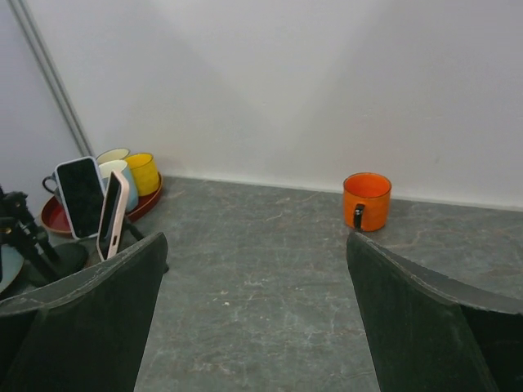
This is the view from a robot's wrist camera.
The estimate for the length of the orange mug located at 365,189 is one hundred fifteen millimetres.
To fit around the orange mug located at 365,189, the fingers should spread eighty-two millimetres.
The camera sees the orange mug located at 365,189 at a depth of six hundred thirty-four millimetres.
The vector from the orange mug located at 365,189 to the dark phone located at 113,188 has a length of four hundred sixty-four millimetres.
